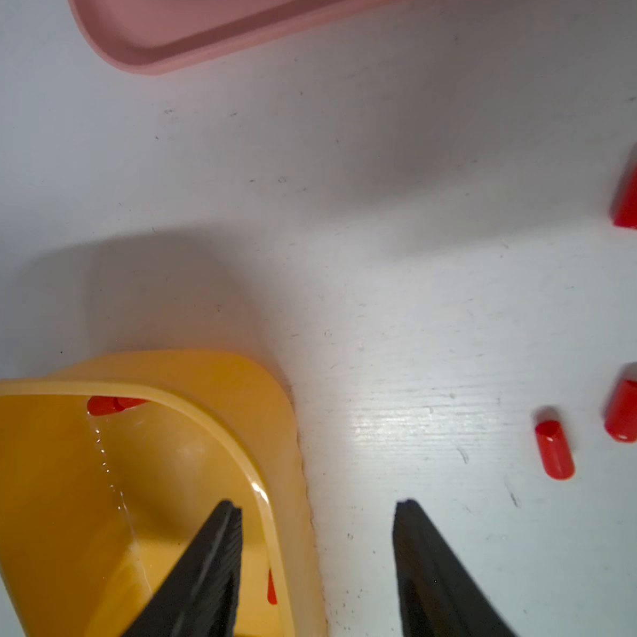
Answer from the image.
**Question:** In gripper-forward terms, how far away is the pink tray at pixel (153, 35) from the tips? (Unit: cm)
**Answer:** Roughly 13.0 cm.

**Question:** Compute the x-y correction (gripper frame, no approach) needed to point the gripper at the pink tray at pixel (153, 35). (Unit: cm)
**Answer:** Left 7.1 cm, up 12.0 cm.

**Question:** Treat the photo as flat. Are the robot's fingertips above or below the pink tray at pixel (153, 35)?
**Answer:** Below.

